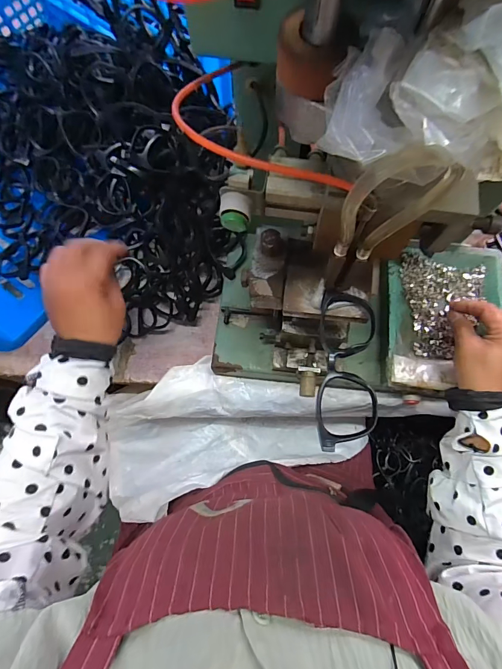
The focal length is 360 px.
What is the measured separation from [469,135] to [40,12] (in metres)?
0.805

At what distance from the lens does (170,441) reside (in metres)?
0.554

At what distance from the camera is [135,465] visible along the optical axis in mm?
529

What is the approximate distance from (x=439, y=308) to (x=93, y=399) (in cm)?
41.5

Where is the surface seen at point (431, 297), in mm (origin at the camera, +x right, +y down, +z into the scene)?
(232, -47, 452)

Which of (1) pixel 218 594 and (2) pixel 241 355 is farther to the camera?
(2) pixel 241 355

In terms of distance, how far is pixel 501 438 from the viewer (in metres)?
0.345

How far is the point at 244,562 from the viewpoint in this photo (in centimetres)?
24.2

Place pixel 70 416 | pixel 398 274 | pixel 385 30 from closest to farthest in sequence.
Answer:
pixel 385 30 → pixel 70 416 → pixel 398 274

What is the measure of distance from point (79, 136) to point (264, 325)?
1.161ft

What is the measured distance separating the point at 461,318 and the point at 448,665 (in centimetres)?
31.6

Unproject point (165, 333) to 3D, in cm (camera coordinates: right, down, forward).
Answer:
(-11.7, -0.1, 50.5)

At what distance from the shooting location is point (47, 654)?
0.190 meters

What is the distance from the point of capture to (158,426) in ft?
1.890

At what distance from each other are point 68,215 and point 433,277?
48.4 cm

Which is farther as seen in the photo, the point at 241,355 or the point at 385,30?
the point at 241,355

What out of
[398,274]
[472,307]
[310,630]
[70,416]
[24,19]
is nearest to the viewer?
[310,630]

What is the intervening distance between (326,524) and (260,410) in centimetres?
21.3

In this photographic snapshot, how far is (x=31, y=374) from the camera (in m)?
0.336

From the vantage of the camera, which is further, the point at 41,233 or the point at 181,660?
the point at 41,233

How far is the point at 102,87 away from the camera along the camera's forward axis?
468mm

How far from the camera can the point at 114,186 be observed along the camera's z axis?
0.469m

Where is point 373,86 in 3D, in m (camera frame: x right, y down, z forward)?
(0.047, -0.095, 0.139)
